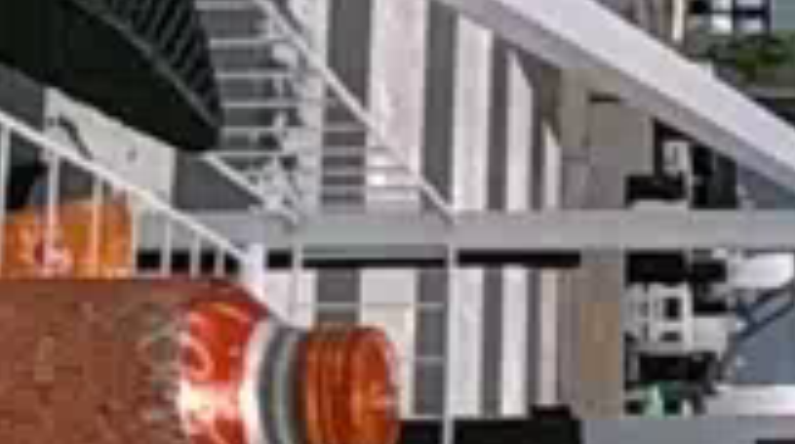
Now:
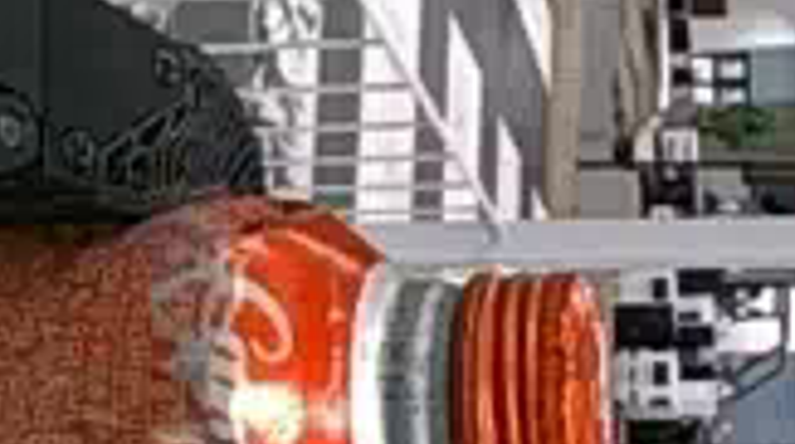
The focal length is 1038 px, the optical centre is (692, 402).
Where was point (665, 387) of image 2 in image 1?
[677, 322]
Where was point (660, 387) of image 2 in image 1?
[672, 322]
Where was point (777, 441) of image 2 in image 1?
[791, 376]
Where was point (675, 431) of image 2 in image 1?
[686, 366]
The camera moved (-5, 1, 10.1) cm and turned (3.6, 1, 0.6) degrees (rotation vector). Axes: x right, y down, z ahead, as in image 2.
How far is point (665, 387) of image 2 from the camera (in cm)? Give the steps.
Match in image 1: (677, 322)
Lens distortion: small
Corrected for the turn = (677, 322) rotated by (-3.6, -1, -0.6) degrees = (658, 388)
Parallax in x = 658 - 665 = -7 px, too small to triangulate
Depth ≈ 778.7 cm
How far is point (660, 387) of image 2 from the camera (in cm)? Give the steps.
Match in image 1: (672, 322)
Lens distortion: small
Corrected for the turn = (672, 322) rotated by (-3.6, -1, -0.6) degrees = (653, 388)
Parallax in x = 653 - 660 = -7 px, too small to triangulate
Depth ≈ 780.8 cm
